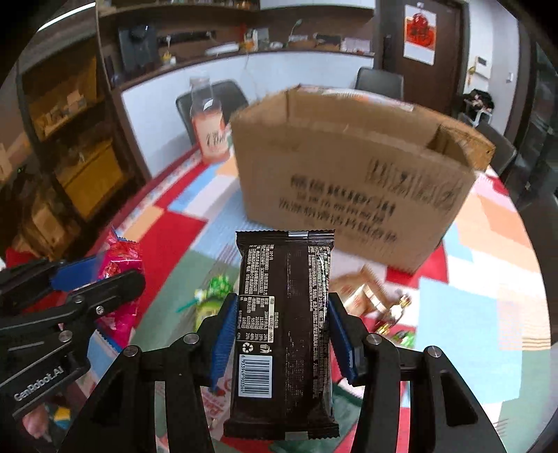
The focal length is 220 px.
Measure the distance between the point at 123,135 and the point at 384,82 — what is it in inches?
68.93

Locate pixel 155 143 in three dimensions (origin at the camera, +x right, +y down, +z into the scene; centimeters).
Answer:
(-61.3, -46.8, 82.8)

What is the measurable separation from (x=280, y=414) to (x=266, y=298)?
0.202 feet

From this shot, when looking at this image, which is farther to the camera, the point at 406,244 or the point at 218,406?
the point at 406,244

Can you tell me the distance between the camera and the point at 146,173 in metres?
0.885

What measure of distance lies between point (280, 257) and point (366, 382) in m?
0.081

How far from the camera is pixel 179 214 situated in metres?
0.321

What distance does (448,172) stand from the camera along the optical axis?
12.3 cm

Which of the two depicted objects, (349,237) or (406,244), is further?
(349,237)

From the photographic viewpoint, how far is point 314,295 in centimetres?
11.0

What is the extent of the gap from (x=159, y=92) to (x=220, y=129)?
748 millimetres

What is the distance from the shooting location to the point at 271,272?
118 millimetres

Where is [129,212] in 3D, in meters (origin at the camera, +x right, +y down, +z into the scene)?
(-0.294, -0.054, 0.335)

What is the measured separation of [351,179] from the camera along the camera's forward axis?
0.175 meters

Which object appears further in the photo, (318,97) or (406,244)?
(318,97)

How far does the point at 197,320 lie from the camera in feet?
0.645

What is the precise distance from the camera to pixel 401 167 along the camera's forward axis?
0.143m

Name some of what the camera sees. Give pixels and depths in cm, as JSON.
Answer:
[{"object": "long dark foil-wrapped bar", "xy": [284, 331], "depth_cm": 10.1}, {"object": "open brown cardboard box", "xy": [349, 181], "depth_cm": 17.7}]
